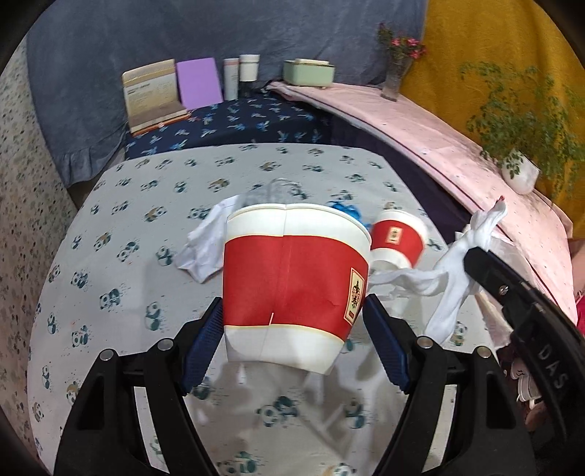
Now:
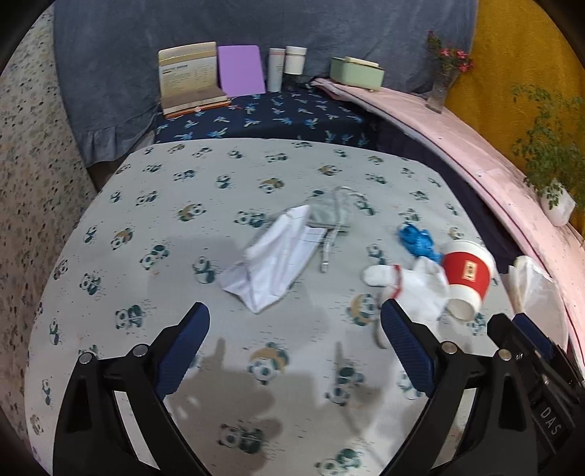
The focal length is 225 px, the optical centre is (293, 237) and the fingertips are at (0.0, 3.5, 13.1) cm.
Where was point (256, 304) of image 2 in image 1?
[201, 275]
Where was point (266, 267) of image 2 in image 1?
[207, 246]
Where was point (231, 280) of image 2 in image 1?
[183, 260]
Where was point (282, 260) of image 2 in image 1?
[218, 239]
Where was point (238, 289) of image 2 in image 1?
[188, 266]
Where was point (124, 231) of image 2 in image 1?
[104, 235]
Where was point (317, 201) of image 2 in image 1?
[252, 193]
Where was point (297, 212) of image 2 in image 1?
[228, 202]
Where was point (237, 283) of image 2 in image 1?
[188, 262]
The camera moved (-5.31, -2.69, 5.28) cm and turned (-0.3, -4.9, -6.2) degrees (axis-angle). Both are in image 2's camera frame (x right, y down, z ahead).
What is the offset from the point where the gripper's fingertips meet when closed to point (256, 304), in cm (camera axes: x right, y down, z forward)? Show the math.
Match in image 1: (201, 275)
Lens distortion: small
Corrected for the turn = (201, 275) rotated by (0.3, 4.9, 6.2) degrees = (219, 264)
Disparity in y = 264 - 304 = -40 px
Pixels from centre = 264 - 237 = 27 px
Depth = (focal length · move down - pixels from centre · move ahead) / disparity = (225 · (-2.69) - 27 · 5.28) / (-40) = (-605.25 - 142.56) / (-40) = -747.81 / (-40) = 18.7 cm
Right of the camera = (x - centre x) · depth / focal length = (256 - 293) · 18.7 / 225 = -3.1 cm
Down from the camera = (y - centre y) · depth / focal length = (304 - 237) · 18.7 / 225 = 5.6 cm
Offset = (right, down, depth) - fingertips = (-3.1, 5.6, 18.7) - (0.0, 3.5, 13.1) = (-3.1, 2.1, 5.6) cm
Is that point where the fingertips would close? no
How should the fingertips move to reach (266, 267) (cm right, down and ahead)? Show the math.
Match in image 1: (207, 246)
Lens distortion: too large to triangulate
Estimated depth ≈ 19.7 cm
Right of the camera = (x - centre x) · depth / focal length = (266 - 293) · 19.7 / 225 = -2.4 cm
Down from the camera = (y - centre y) · depth / focal length = (267 - 237) · 19.7 / 225 = 2.6 cm
Offset = (right, down, depth) - fingertips = (-2.4, 2.6, 19.7) - (0.0, 3.5, 13.1) = (-2.4, -0.9, 6.6) cm
Is that point where the fingertips would close? no
